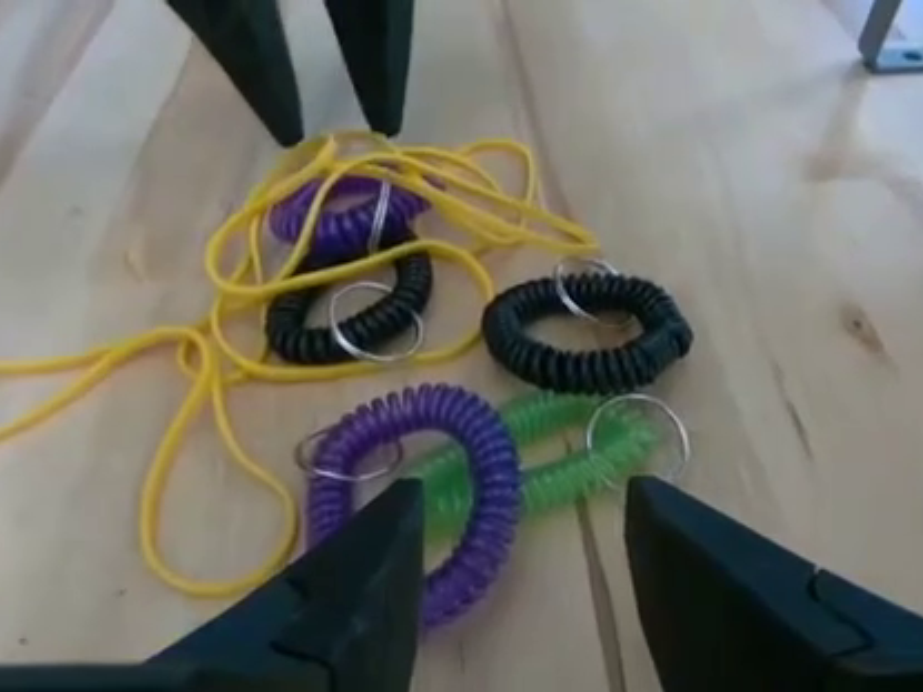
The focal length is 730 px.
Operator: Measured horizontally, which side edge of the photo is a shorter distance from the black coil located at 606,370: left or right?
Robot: right
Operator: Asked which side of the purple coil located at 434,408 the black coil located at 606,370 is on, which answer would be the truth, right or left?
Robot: right
